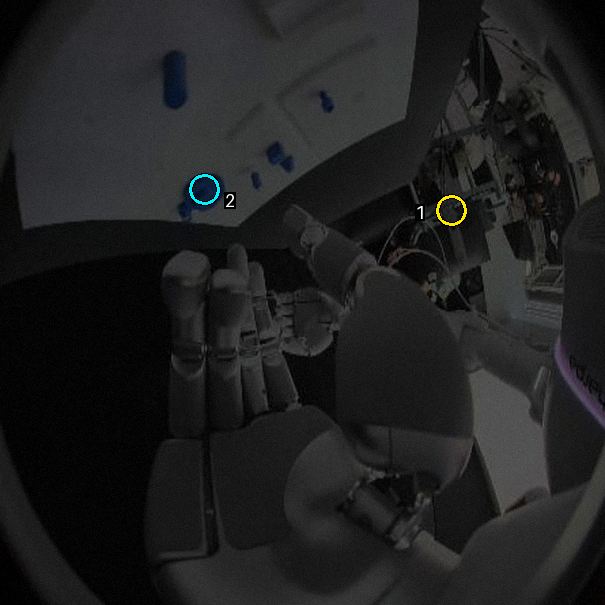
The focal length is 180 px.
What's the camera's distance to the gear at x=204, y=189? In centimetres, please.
20.7 cm
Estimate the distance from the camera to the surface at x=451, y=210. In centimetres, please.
89.4 cm
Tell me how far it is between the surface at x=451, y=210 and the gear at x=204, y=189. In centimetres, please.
135.1 cm
